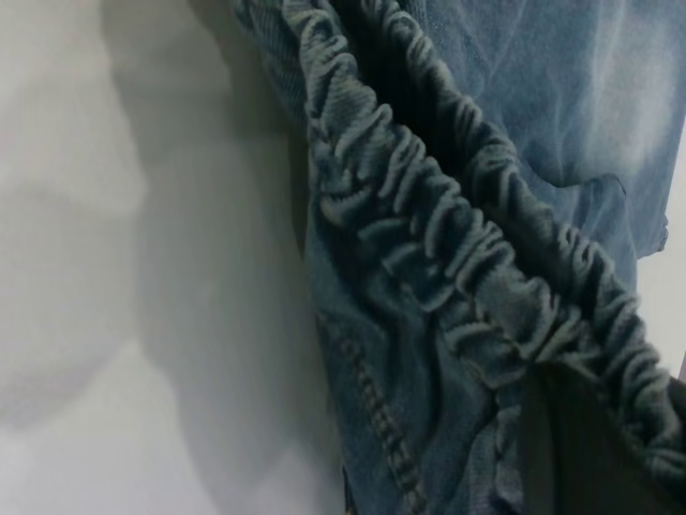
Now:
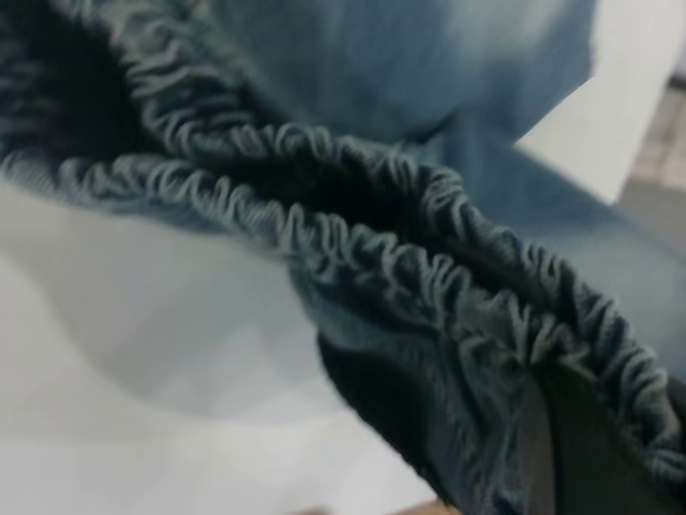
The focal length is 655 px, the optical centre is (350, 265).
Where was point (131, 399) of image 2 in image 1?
out of view
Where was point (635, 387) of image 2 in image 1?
on the gripper
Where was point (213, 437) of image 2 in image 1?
out of view
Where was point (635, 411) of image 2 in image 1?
on the gripper
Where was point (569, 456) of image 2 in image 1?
on the gripper
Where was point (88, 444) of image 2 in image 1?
out of view
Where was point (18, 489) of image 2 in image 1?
out of view
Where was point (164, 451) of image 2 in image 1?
out of view
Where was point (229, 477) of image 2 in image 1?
out of view
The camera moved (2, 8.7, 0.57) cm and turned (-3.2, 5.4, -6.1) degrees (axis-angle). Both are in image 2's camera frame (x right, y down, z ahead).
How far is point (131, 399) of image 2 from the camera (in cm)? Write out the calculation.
Match in image 1: out of view, so can't triangulate
Estimated depth ≈ 28.3 cm
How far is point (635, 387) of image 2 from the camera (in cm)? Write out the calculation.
Match in image 1: it moves with the camera, so can't triangulate
Estimated depth ≈ 11.2 cm
